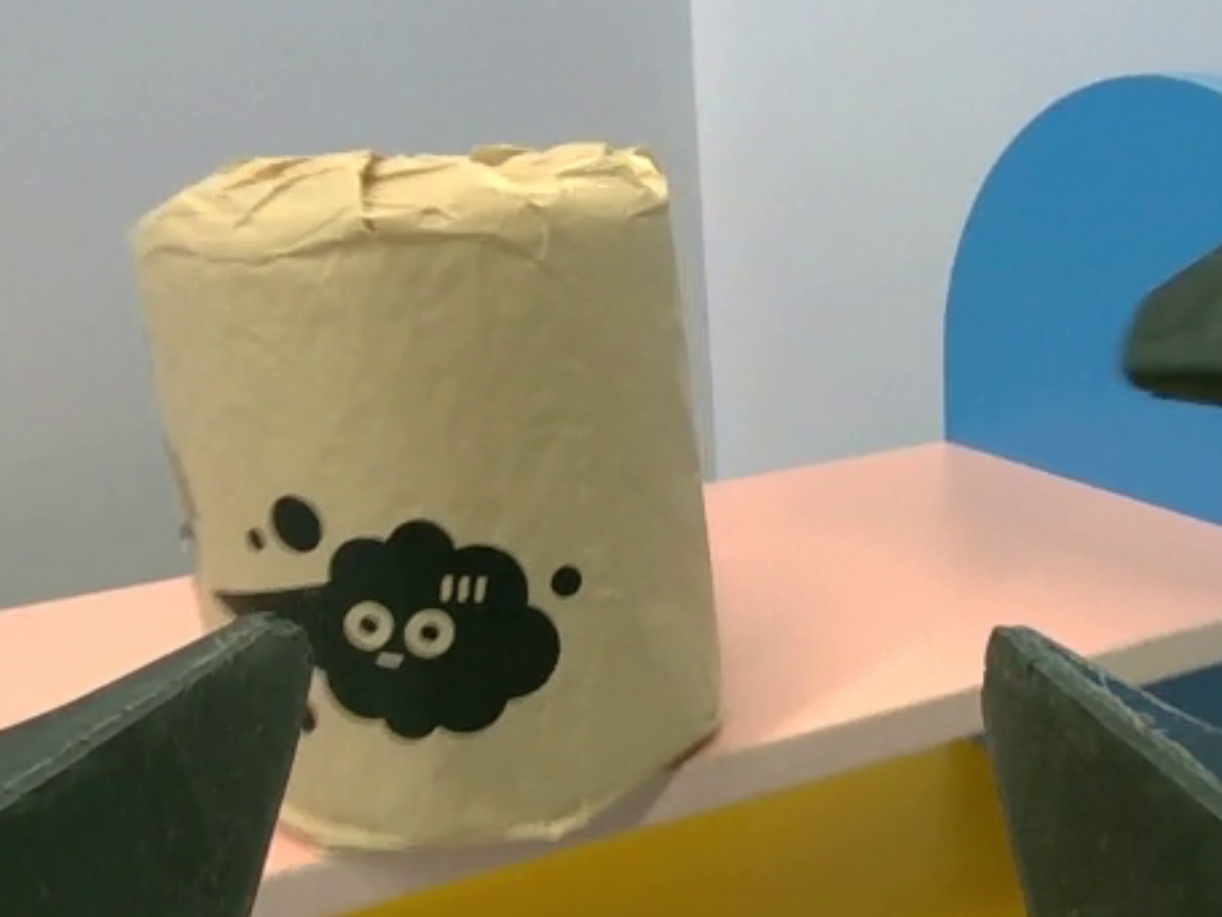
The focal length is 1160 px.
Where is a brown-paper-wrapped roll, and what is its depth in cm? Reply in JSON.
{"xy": [411, 309], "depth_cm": 18.2}
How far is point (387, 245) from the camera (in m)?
0.18
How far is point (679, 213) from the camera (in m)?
0.69
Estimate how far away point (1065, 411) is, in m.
0.41
